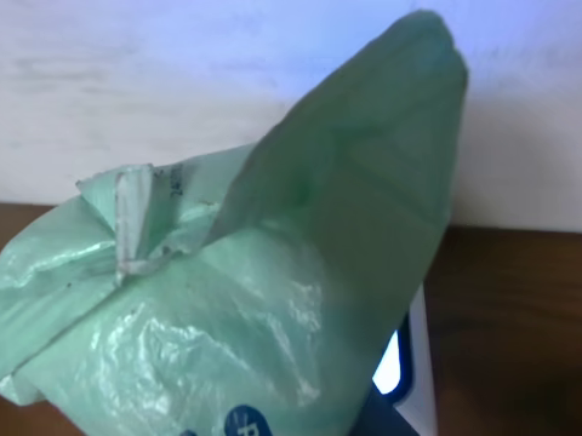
The surface at 551,136 to the surface at 529,19, how far in inches? A rough figure will do. Return JSON.

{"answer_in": 3}

From the camera, how far is the surface at 491,149 in inches? A rough figure will do. Return JSON.

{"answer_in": 9}

Looking at this photo, is the surface at 578,155 or the surface at 576,265 farther from where the picture was taken? Return JSON.

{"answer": "surface at 576,265"}

depth from camera for the surface at 551,136
[inches] A rough figure will do. Return JSON.

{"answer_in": 8}

